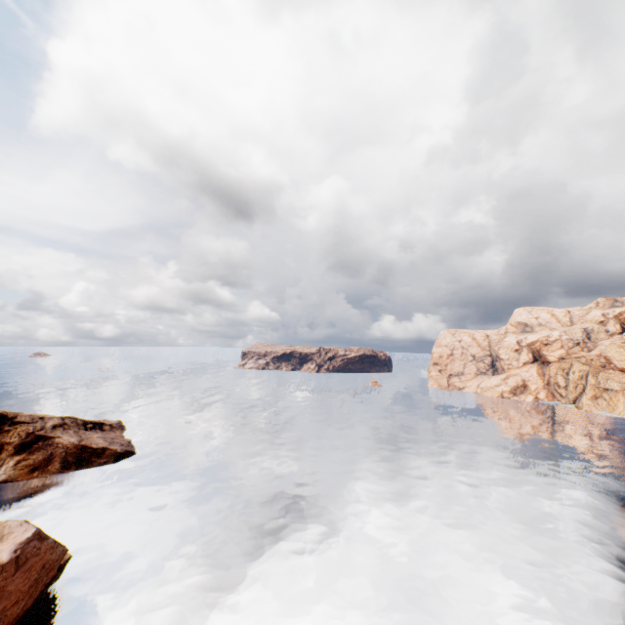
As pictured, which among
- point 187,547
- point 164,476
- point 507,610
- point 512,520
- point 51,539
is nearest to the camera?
point 51,539

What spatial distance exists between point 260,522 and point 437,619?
20.8 metres

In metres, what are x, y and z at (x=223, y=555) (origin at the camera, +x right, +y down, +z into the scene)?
(-9.33, 25.34, 32.62)

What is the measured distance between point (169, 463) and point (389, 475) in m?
37.9

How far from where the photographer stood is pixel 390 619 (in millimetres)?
25766

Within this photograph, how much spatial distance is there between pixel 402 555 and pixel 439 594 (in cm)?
533

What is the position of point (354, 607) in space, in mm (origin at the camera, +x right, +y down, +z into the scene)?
(3555, 25302, 26766)

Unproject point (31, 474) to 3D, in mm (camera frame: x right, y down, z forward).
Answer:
(-43041, 24777, 47906)

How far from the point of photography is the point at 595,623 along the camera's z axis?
25.9 m

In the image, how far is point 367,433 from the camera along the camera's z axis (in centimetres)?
7456

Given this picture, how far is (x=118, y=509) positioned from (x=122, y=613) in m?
17.5

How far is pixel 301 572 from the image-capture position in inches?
1202

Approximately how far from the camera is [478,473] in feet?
178

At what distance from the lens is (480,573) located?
31078 mm

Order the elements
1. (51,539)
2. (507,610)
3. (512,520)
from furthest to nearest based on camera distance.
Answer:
(512,520)
(507,610)
(51,539)

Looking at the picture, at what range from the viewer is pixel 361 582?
2955 centimetres

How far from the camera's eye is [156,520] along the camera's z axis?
38.1 meters

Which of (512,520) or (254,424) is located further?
(254,424)

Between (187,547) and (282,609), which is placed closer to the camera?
(282,609)

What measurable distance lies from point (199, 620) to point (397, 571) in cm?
1855

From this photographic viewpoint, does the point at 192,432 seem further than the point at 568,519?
Yes

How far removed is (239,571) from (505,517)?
34.1 meters

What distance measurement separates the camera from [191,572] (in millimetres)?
30109
